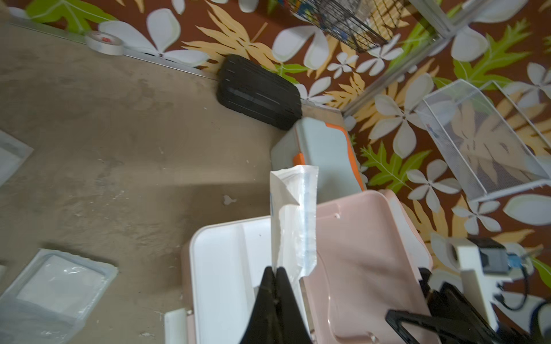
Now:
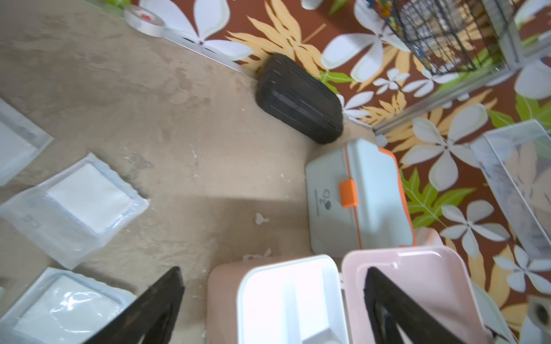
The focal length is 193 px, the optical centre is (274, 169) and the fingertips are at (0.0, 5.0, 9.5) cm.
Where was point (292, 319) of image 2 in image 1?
[244, 264]
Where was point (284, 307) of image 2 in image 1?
[236, 256]
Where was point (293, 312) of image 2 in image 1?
[244, 258]
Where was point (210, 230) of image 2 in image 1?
[181, 213]
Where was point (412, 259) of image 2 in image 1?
[350, 207]
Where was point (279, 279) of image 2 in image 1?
[231, 236]
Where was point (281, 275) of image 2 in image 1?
[233, 232]
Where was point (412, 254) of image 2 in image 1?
[349, 203]
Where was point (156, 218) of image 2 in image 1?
[131, 206]
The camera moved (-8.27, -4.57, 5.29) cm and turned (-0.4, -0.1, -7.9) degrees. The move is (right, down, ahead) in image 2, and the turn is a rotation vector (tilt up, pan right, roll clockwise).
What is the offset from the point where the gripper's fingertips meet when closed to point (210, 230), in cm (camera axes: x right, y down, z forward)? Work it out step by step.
Same point in image 1: (181, 213)
Lens distortion: small
Without the rotation = (181, 213) rotated by (0.4, 0.1, 7.9) degrees = (176, 198)
Disparity in x = 176 - 210 = -34 px
Pixels from centre = 176 - 274 = -98 px
Depth = (focal length * move right - pixels from centre * move ahead) / disparity = (193 * (-8.27) - (-98) * 5.29) / (-34) = (-1596.11 - (-518.42)) / (-34) = -1077.69 / (-34) = 31.7 cm
Right of the camera ≈ -10.5 cm
Down from the camera ≈ 9.4 cm
Offset = (right, down, depth) - fingertips = (-10.5, 9.4, 31.7) - (0.0, 5.0, 9.5) = (-10.5, 4.4, 22.2) cm
Would closing now pinch that exact spot? no
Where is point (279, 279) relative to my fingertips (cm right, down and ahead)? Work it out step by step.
Same point in image 1: (231, 236)
Lens distortion: small
Without the rotation = (231, 236) rotated by (0.4, 0.1, 7.9) degrees = (223, 228)
Disparity in x = 223 - 279 = -56 px
Pixels from centre = 223 - 274 = -51 px
Depth = (focal length * move right - pixels from centre * move ahead) / disparity = (193 * (-8.27) - (-51) * 5.29) / (-56) = (-1596.11 - (-269.79)) / (-56) = -1326.32 / (-56) = 23.7 cm
Right of the camera ≈ 0.7 cm
Down from the camera ≈ 12.6 cm
Offset = (right, down, depth) - fingertips = (0.7, 12.6, 23.7) - (0.0, 5.0, 9.5) = (0.7, 7.6, 14.2) cm
Would closing now pinch that exact spot? no
